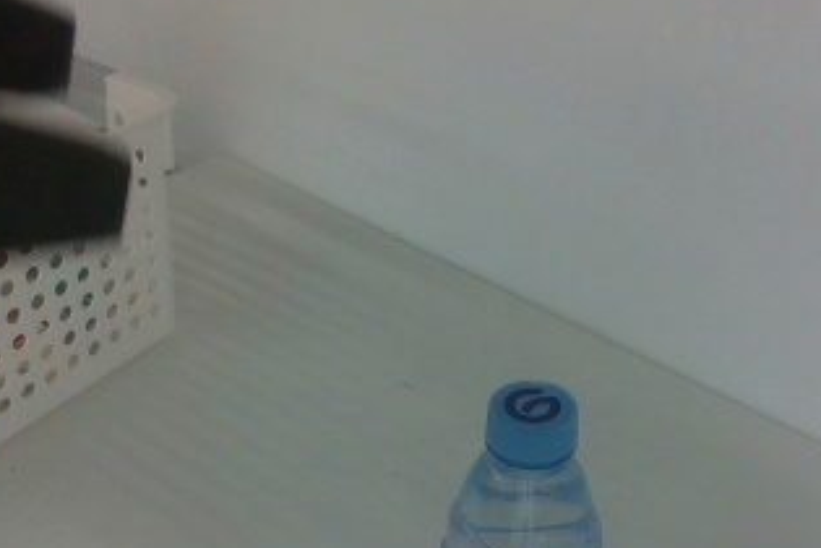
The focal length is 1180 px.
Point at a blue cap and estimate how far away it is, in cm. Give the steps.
Pixel: (532, 405)
Edges: (488, 425), (577, 425)
Size in pixels = 577 - 488 = 89 px
Real size: about 3.0 cm
Depth = focal length * real size / size in pixels = 1180 * 3.0 / 89 = 39.8 cm
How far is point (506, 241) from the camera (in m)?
0.72
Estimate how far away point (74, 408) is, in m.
0.65
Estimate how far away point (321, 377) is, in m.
0.68
